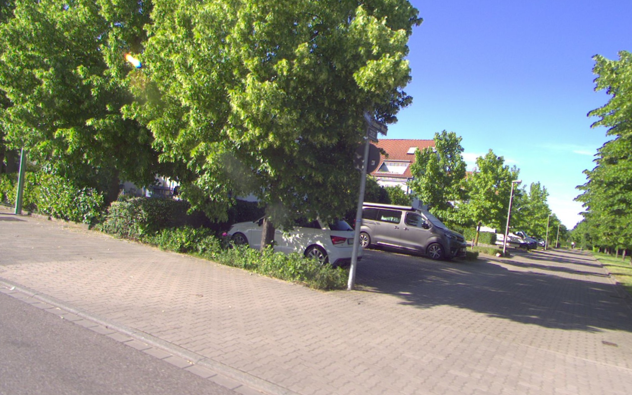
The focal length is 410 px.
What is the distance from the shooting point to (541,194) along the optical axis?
5508 centimetres

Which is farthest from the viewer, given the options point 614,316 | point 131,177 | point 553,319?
point 131,177

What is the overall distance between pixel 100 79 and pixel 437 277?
1004cm

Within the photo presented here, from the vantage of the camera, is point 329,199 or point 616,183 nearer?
point 329,199

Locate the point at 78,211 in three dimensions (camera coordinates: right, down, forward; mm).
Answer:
(-7274, 413, 12744)

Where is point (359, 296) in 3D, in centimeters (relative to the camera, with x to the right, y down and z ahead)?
(83, 182, 776)

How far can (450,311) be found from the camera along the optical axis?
7336mm

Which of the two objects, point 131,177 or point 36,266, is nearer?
point 36,266

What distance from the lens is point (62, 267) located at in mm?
7126

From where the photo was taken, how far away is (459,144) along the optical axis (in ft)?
66.7

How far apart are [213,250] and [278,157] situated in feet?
10.2

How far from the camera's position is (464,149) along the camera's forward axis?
20392 mm

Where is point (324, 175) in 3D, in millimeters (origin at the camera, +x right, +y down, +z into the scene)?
(185, -405, 8120)

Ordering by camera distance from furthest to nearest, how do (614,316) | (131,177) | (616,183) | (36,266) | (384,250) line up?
(384,250)
(616,183)
(131,177)
(614,316)
(36,266)

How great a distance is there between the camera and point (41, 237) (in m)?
9.96

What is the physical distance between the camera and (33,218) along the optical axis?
45.2 ft

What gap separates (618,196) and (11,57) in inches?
760

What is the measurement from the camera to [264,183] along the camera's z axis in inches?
346

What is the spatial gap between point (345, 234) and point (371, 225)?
7.90 metres

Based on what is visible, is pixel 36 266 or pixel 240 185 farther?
pixel 240 185

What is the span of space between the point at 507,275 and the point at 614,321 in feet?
20.0

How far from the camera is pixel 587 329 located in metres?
7.11

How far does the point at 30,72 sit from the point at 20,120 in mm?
1186
